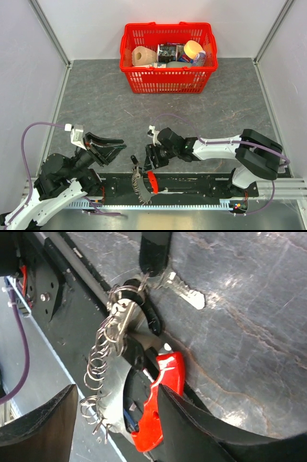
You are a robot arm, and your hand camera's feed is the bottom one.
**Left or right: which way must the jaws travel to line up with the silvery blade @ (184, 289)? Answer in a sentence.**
From the hand's current position, the silvery blade @ (184, 289) is to the right.

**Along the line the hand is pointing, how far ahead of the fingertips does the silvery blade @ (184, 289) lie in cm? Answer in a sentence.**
Along the gripper's pointing direction, the silvery blade @ (184, 289) lies ahead of the fingertips by 4.8 cm.

